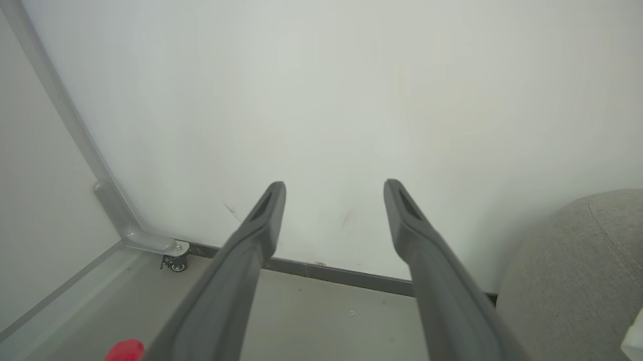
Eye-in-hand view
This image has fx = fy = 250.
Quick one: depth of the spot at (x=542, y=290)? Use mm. It's roughly 244 mm from the lens.
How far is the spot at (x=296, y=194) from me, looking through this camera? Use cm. Roughly 45.3 cm.
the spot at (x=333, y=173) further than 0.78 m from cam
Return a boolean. false
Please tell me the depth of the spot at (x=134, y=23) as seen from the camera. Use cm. Estimated at 37.2 cm.
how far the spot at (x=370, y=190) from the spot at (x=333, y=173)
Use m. The distance is about 0.065 m.
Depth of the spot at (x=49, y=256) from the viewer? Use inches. I'd estimate 19.3 in.
